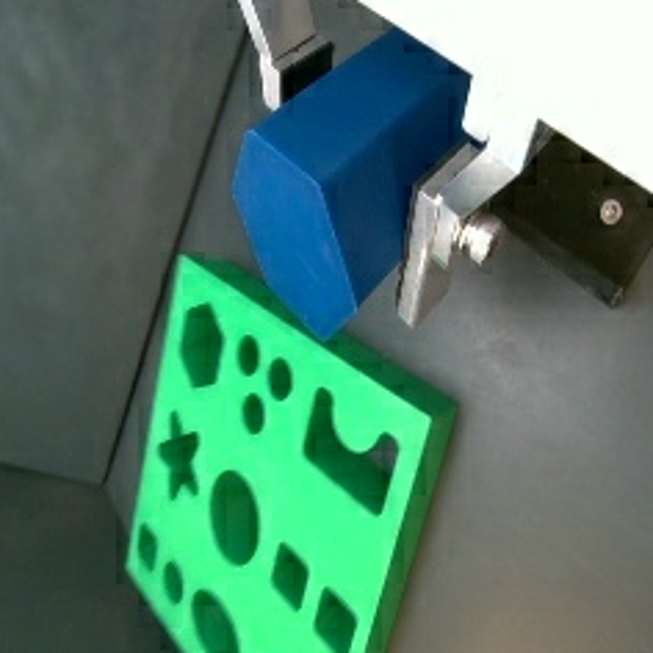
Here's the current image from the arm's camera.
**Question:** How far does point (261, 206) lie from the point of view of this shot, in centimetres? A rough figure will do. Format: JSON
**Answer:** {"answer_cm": 13}

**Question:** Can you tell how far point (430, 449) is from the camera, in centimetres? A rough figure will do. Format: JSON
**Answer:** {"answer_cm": 25}

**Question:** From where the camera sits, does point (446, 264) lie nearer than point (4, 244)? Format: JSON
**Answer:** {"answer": true}

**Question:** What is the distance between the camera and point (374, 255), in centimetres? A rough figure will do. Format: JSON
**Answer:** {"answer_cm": 12}

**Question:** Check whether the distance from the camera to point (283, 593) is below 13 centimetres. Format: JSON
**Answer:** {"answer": false}

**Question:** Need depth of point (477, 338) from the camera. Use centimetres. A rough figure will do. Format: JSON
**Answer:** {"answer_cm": 27}

